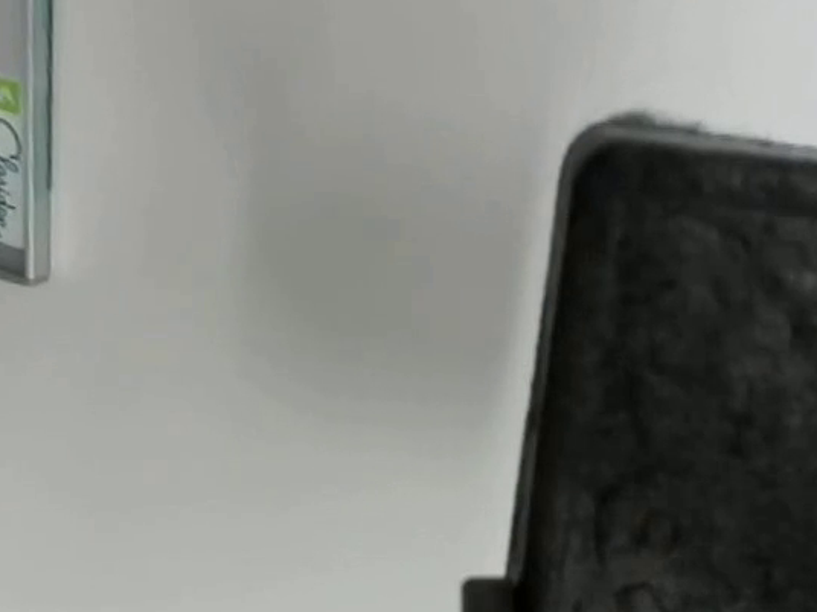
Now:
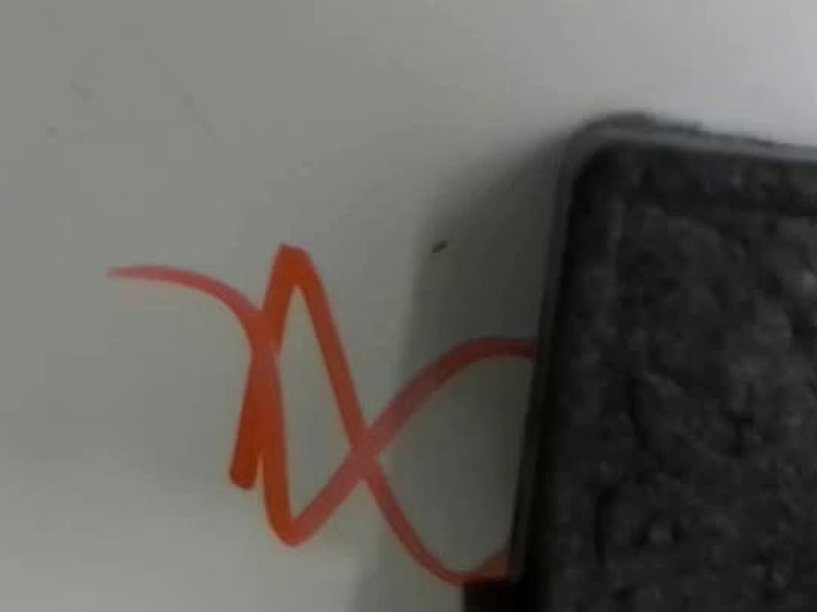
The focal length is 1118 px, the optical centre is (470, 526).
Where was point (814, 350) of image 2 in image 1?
moved
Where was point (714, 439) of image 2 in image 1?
moved
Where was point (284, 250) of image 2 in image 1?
out of view
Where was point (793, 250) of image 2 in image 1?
moved
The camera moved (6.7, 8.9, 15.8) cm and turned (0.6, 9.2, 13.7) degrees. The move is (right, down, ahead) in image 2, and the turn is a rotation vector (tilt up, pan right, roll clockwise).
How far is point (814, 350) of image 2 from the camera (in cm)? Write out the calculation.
In image 1: it moved, so can't triangulate
Depth ~ 14.9 cm
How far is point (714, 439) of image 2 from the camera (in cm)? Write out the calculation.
In image 1: it moved, so can't triangulate
Depth ~ 15.3 cm
